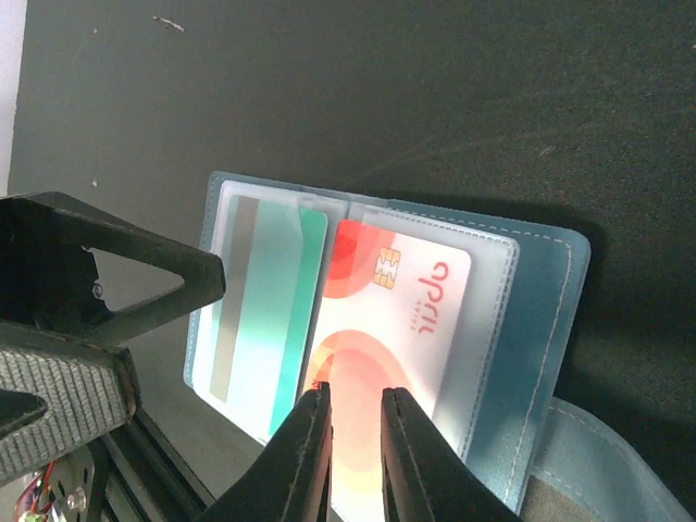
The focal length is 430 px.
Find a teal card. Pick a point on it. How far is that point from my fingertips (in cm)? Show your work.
Where the fingertips would meet: pixel (355, 410), depth ≈ 9.6 cm
Teal card: pixel (272, 249), depth ≈ 15.8 cm
Forward = object depth − fingertip depth = 15.8 − 9.6 = 6.2 cm
Right of the fingertips ≈ -2.9 cm
Down from the fingertips ≈ -3.8 cm
Straight-line distance = √(forward² + right² + down²) = √(6.2² + (-2.9)² + (-3.8)²) = 7.8 cm
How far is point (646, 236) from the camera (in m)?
0.094
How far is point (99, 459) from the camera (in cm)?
27.3
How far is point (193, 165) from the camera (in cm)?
21.8
